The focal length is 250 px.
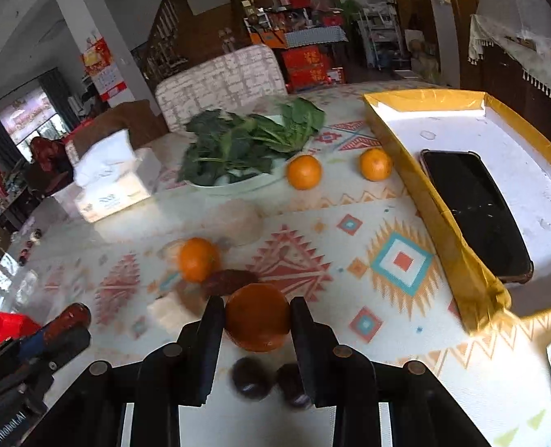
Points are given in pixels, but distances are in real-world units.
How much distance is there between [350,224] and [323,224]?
0.023 m

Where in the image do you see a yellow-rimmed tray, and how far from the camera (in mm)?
(421, 98), 283 mm

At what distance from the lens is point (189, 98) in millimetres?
702

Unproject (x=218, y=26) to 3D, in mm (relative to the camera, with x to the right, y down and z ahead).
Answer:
(-755, -2924, 2773)

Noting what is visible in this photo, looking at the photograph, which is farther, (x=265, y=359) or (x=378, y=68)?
(x=378, y=68)

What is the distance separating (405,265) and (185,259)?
0.540 feet

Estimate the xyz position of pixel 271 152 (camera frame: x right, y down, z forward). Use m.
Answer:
(-0.003, -0.071, 0.244)

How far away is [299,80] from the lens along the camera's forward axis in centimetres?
187.4

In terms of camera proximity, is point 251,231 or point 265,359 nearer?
point 265,359

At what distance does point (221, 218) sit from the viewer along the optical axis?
20.6 cm

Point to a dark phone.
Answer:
(475,209)

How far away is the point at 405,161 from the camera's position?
0.191 m

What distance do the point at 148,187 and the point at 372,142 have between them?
313 millimetres

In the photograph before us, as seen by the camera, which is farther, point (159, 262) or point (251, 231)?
point (159, 262)

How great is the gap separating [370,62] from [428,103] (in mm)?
3553

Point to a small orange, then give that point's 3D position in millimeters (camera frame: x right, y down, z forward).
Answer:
[258, 317], at (-7, 42, 108)

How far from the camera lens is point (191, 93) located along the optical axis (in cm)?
69.4

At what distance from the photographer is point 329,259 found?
0.186 metres

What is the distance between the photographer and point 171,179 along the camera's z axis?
1.179 feet

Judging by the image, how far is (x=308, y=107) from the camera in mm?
248
